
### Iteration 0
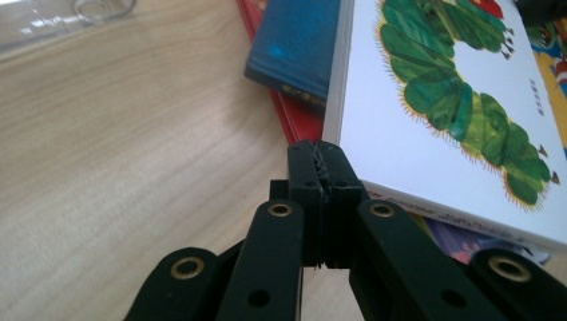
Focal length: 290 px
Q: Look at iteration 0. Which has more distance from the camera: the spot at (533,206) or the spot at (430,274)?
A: It would be the spot at (533,206).

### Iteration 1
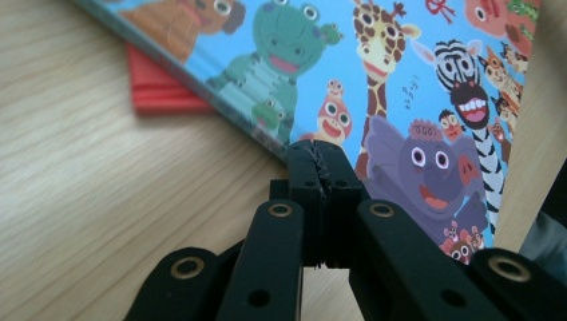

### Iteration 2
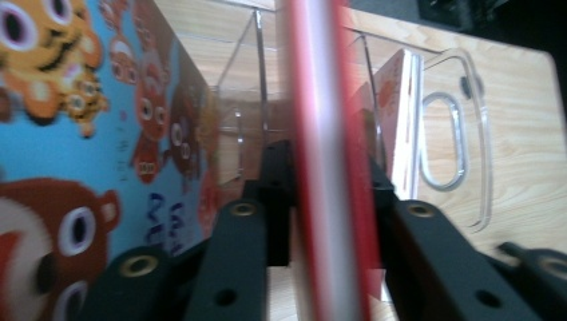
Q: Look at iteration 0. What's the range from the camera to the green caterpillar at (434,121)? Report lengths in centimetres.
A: I'd estimate 13.0 cm.
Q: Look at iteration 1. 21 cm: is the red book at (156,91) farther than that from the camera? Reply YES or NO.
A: NO
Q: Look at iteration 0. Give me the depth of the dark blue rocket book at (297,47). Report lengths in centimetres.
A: 13.6 cm.
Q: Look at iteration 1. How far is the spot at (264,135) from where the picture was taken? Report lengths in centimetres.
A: Close to 10.7 cm.
